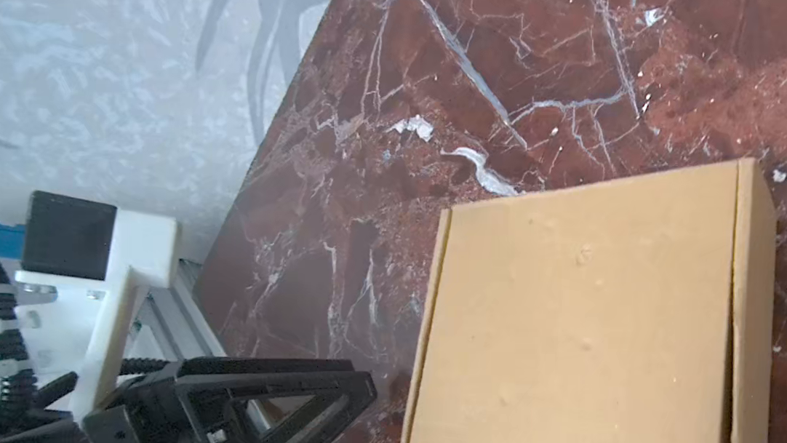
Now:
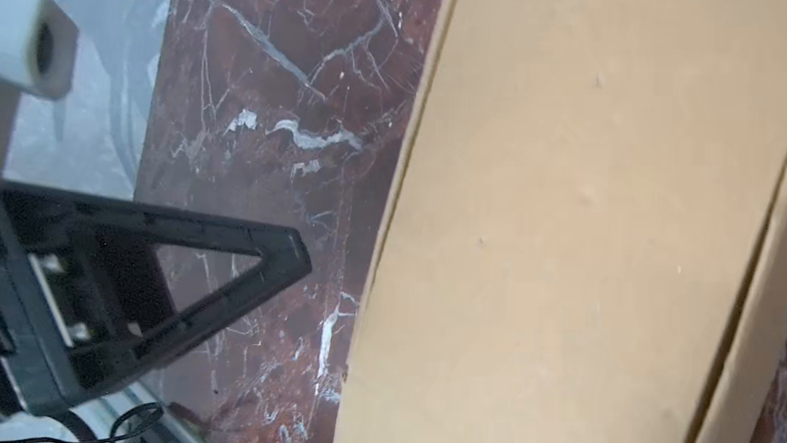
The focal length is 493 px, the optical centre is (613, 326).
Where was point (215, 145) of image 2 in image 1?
[373, 138]
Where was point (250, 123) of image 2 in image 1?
[423, 133]
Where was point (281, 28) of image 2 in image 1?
[485, 47]
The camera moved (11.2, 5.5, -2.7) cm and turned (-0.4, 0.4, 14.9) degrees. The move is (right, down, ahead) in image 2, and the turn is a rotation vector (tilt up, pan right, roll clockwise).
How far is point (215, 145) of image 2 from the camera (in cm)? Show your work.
Match in image 1: (373, 138)
Lens distortion: small, but non-square pixels can throw off triangulation
Depth ≈ 41.0 cm
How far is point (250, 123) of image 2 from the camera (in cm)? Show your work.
Match in image 1: (423, 133)
Lens distortion: small, but non-square pixels can throw off triangulation
Depth ≈ 38.1 cm
